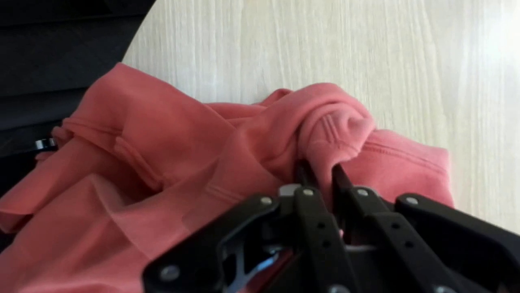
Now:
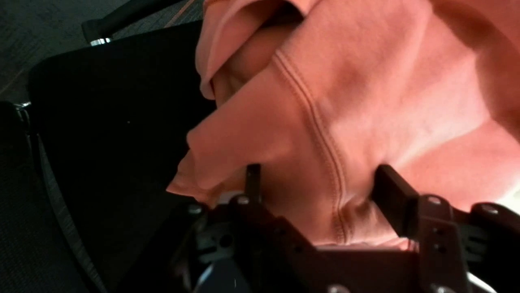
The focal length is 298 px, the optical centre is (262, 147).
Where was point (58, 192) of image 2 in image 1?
out of view
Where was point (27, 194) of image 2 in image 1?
out of view
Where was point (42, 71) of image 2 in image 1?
out of view
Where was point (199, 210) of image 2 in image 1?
on the gripper
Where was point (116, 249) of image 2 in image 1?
out of view
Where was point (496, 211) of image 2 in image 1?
on the gripper
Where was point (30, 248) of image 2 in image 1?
out of view
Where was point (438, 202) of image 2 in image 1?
on the gripper
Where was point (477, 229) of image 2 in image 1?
on the gripper
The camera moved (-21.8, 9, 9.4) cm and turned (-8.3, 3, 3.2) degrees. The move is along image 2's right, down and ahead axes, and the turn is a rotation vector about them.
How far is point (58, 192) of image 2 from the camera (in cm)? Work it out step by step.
Match in image 1: out of view, so can't triangulate
Depth ≈ 38.9 cm
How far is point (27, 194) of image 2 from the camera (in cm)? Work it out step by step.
Match in image 1: out of view, so can't triangulate
Depth ≈ 32.5 cm
